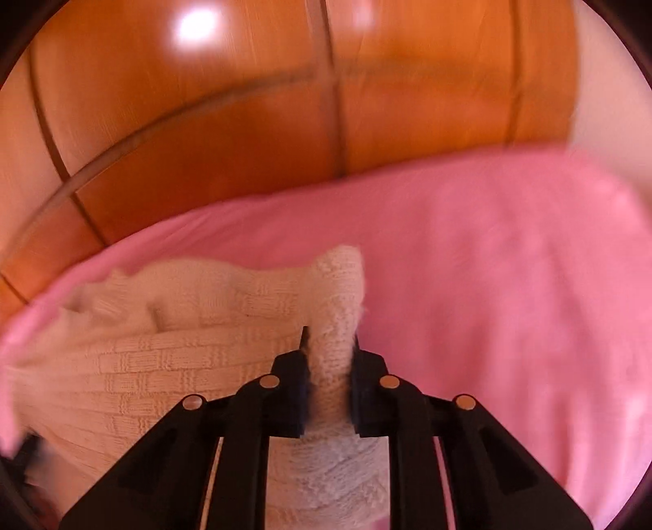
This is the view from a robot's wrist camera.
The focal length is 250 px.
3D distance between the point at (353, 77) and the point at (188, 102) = 20.3 cm
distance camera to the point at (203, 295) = 17.8 cm
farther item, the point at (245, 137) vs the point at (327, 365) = The point at (245, 137)
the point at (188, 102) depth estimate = 20.5 cm
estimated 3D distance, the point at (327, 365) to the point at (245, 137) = 28.4 cm
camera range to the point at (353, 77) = 24.6 cm
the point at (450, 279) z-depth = 19.1 cm
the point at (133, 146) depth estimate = 21.0 cm
